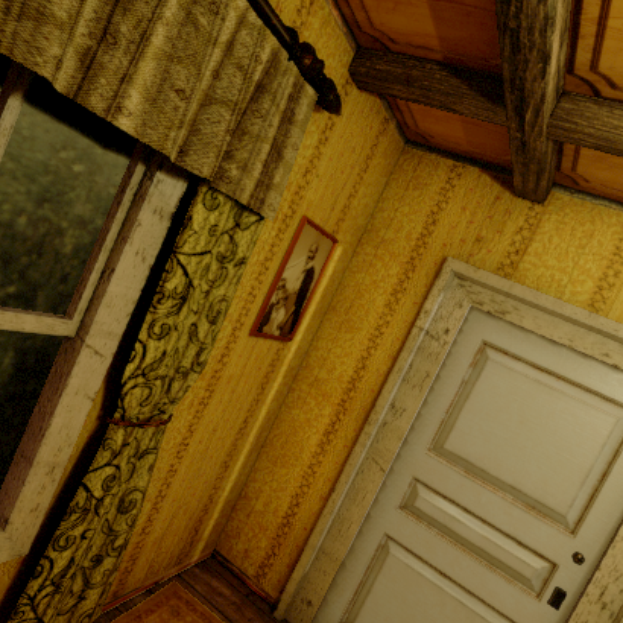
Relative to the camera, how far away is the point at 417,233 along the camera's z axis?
287 cm

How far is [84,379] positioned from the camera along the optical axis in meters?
1.63

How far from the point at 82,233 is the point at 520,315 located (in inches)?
83.1

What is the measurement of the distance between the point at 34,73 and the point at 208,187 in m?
0.56

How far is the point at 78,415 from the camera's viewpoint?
5.46 feet

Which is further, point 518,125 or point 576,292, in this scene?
point 576,292

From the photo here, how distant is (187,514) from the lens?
8.68ft

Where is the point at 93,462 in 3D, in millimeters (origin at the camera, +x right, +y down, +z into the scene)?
(-777, 542, 1721)

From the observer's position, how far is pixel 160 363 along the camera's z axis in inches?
68.3

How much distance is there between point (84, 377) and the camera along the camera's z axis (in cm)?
163

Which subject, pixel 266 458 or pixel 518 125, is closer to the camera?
pixel 518 125

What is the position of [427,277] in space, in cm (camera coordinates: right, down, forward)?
(67, -19, 280)

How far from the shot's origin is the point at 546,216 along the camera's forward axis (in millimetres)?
2586

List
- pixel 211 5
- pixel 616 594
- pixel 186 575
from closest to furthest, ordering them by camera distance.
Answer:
pixel 211 5
pixel 616 594
pixel 186 575

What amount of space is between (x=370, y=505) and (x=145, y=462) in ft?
4.58

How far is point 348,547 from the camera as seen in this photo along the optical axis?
2.78 metres

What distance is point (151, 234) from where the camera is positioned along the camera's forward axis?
5.29ft

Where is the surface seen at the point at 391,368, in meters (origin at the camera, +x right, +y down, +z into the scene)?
(0.47, 0.34, 2.82)

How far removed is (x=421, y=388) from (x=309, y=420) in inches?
28.6

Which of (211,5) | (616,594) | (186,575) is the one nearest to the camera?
(211,5)

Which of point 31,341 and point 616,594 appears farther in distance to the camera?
point 616,594

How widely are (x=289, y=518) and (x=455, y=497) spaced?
3.32 feet

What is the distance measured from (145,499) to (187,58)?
1.86 metres
